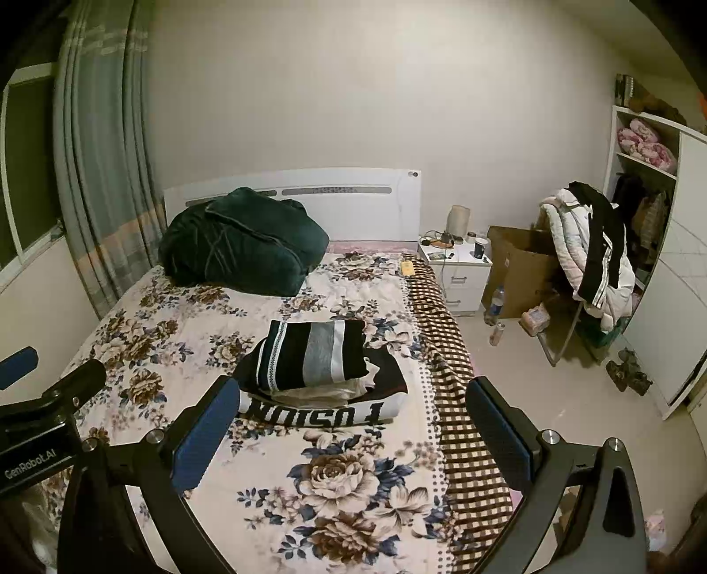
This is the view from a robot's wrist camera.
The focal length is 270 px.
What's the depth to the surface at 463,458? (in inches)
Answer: 24.7 in.
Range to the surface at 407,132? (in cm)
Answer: 149.3 cm.
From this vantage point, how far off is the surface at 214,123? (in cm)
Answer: 138.3 cm.
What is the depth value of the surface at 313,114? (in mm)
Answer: 1418 mm.
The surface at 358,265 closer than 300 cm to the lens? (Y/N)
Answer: Y.
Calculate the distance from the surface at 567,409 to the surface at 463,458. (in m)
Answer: 1.300 m.
